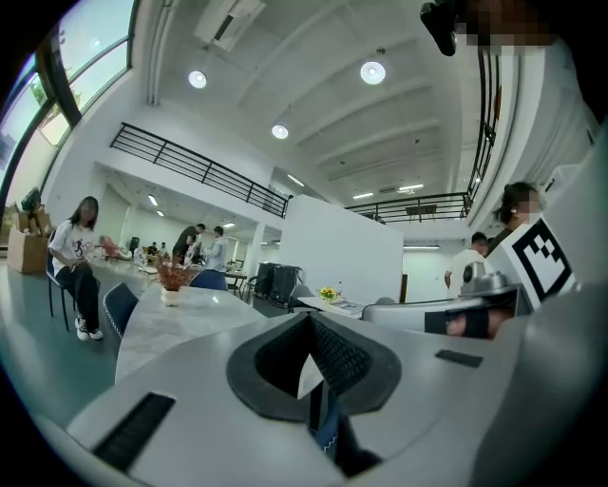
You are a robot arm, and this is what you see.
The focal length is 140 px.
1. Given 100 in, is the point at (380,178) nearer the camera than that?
No
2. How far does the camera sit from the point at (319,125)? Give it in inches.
Approx. 173.0 in
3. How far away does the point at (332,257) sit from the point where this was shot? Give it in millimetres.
Approx. 3468 mm
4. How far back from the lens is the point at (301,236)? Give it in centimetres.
Approx. 437.1 cm
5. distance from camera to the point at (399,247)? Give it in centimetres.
Approx. 256.1 cm
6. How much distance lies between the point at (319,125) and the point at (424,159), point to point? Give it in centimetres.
Approx. 428.1 cm
